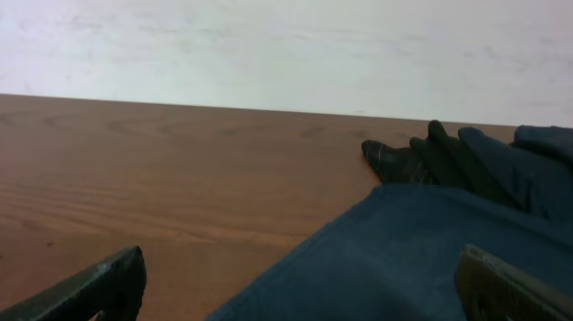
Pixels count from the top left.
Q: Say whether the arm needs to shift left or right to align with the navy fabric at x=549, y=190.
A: Right.
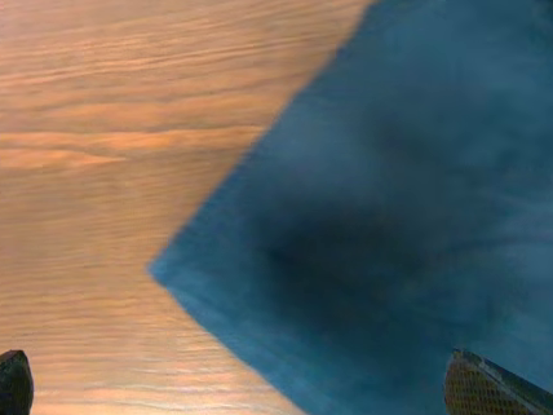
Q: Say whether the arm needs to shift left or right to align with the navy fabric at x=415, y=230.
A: Right.
